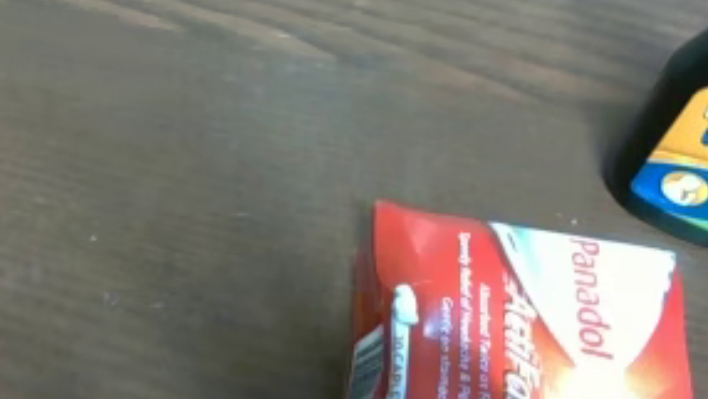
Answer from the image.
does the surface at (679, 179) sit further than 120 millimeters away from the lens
yes

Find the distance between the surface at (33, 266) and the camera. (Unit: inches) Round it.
roughly 9 inches

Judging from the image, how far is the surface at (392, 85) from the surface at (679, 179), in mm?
roughly 103 millimeters

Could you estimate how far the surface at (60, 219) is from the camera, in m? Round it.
roughly 0.25 meters

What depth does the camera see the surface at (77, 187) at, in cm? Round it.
roughly 26 centimeters

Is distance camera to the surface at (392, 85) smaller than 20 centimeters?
no

